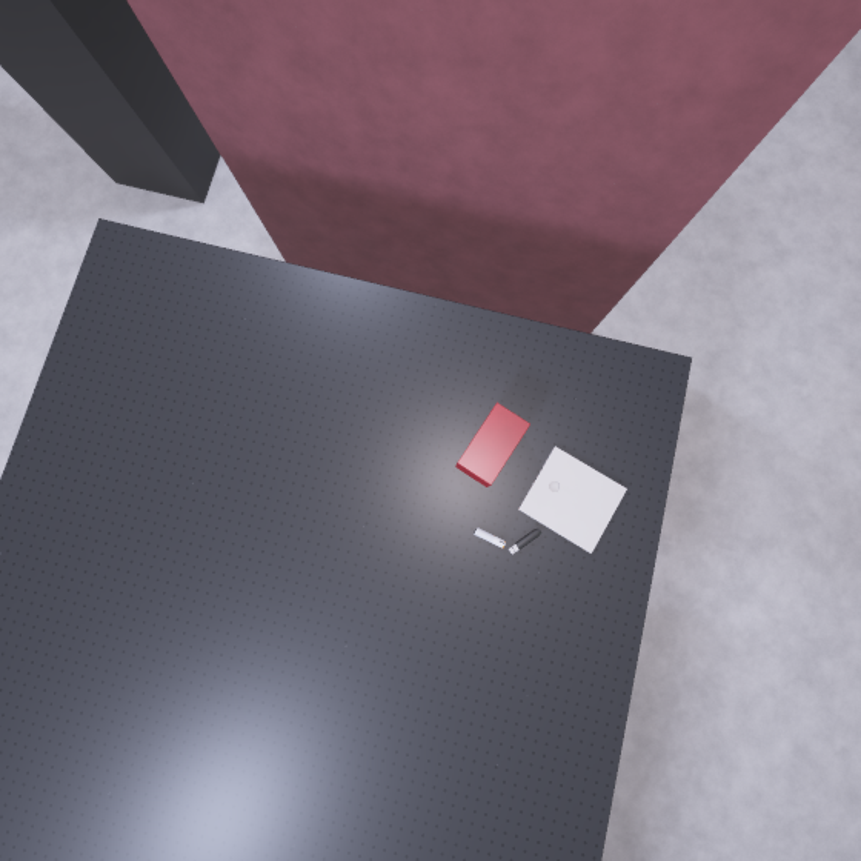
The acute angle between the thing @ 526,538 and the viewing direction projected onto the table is 59°.
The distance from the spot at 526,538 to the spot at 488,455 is 13.3 centimeters.
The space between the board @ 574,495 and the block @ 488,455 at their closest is 4.9 centimeters.
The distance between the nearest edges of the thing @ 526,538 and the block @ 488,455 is 8.4 centimeters.
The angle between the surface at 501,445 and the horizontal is 0°.
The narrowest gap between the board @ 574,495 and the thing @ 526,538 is 0.8 centimeters.
